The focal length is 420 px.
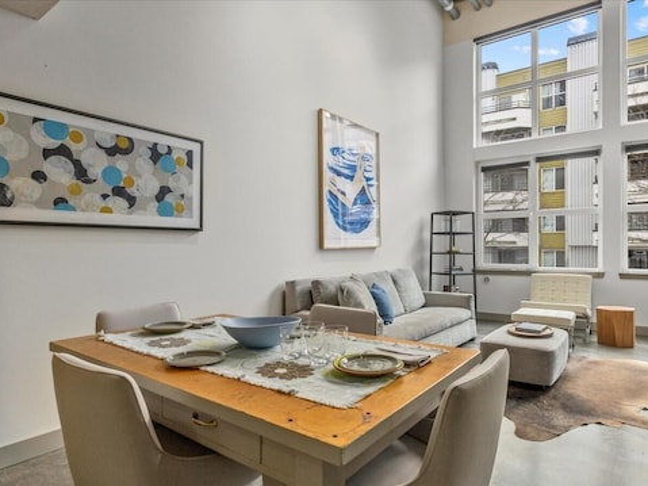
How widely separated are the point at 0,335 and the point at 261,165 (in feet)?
6.73

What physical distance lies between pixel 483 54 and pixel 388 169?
9.01 feet

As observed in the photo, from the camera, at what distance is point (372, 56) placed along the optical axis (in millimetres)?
4851

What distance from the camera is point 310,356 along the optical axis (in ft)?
4.78

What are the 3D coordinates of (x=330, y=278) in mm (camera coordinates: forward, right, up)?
(3875, 69, -324)

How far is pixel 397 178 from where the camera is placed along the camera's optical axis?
17.4 ft

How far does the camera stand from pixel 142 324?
2226 millimetres

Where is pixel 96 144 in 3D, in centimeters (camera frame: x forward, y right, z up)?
(256, -133, 58)

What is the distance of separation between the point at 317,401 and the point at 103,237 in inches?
80.4

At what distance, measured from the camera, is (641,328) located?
4814 millimetres

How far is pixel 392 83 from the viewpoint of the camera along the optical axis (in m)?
5.22

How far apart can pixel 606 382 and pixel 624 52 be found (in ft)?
13.9

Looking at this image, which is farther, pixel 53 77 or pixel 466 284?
pixel 466 284

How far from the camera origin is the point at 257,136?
3.52 m

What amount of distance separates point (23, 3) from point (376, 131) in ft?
11.3

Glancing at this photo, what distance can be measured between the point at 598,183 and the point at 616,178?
225 mm

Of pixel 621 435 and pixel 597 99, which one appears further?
pixel 597 99

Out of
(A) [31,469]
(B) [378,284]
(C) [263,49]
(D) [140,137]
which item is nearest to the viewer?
(A) [31,469]

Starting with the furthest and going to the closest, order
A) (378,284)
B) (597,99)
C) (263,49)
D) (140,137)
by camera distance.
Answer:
1. (597,99)
2. (378,284)
3. (263,49)
4. (140,137)

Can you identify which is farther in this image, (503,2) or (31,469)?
(503,2)

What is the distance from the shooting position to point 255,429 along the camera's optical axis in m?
1.00

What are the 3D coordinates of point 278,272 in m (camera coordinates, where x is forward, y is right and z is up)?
(3.68, -0.39, -0.26)

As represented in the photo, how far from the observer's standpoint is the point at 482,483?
1111mm
